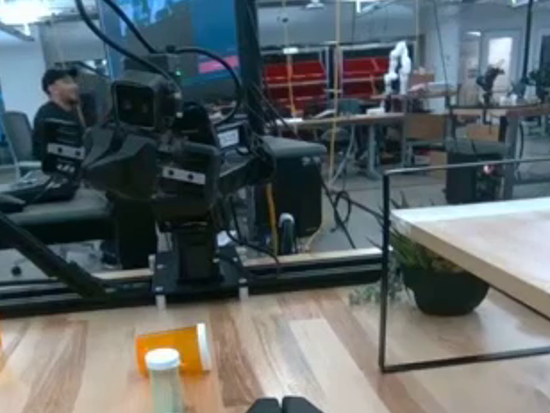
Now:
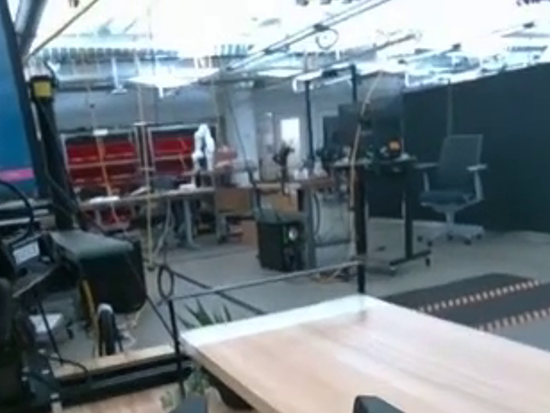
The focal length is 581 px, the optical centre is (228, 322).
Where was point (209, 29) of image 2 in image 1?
out of view
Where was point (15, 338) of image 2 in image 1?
[212, 217]
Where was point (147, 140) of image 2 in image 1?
[337, 60]
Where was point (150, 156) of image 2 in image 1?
[339, 77]
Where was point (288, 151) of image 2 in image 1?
[496, 72]
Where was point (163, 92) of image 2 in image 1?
[361, 6]
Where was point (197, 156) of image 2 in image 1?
[390, 78]
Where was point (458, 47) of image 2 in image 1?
out of view
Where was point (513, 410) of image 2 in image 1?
out of view
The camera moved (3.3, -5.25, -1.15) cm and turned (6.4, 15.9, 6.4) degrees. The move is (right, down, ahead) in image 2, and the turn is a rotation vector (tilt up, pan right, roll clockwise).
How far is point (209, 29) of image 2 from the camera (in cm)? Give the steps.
Match in image 1: out of view, so can't triangulate
Depth ≈ 522.2 cm
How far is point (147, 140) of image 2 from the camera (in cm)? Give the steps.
Match in image 1: (337, 60)
Lens distortion: small
Corrected for the turn = (337, 60) rotated by (-6.4, -15.9, -6.4) degrees = (148, 135)
Parallax in y = 135 − 140 = -5 px, too small to triangulate
Depth ≈ 498.9 cm
